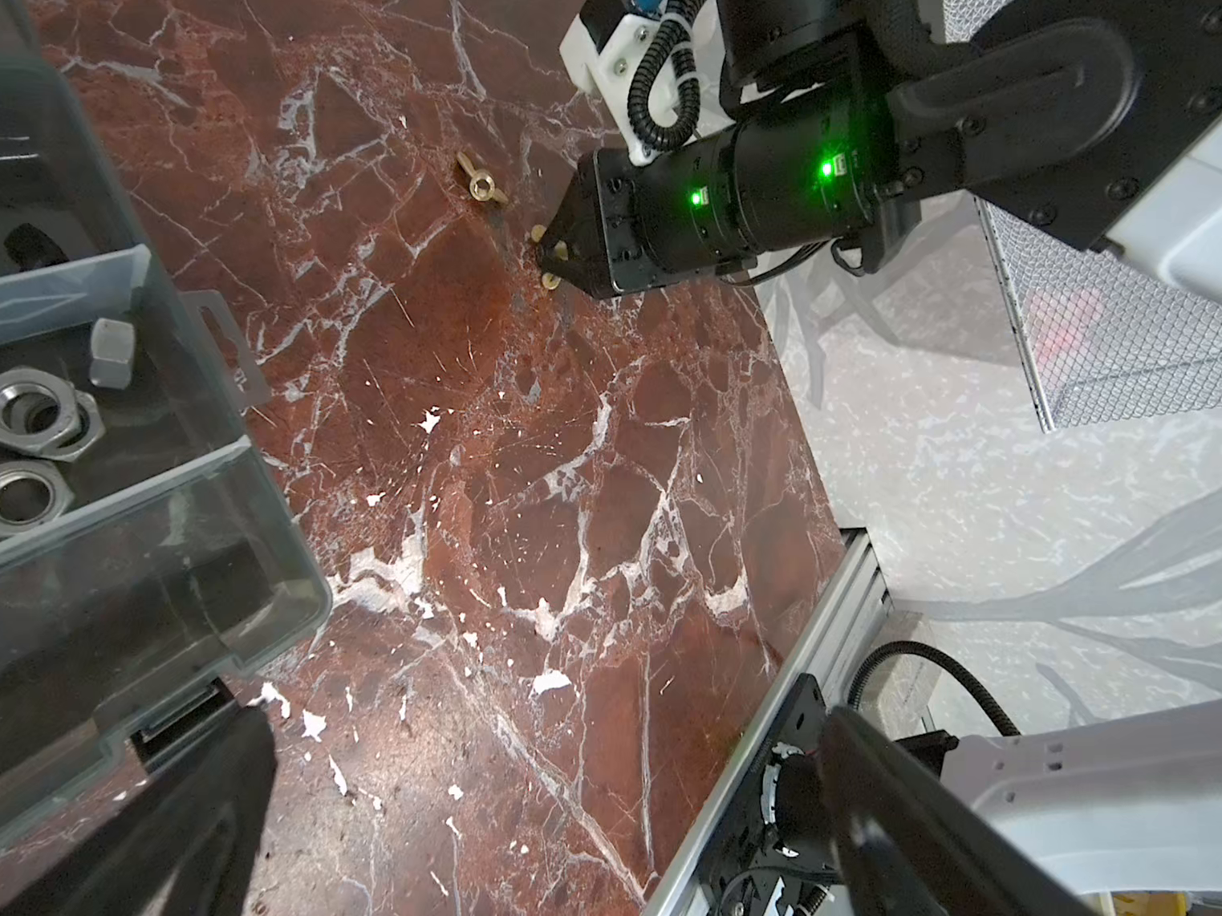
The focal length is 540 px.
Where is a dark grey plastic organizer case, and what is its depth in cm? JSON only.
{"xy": [82, 623], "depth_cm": 19.2}
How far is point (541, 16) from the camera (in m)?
0.41
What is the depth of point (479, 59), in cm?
36.1
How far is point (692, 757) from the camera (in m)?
0.38
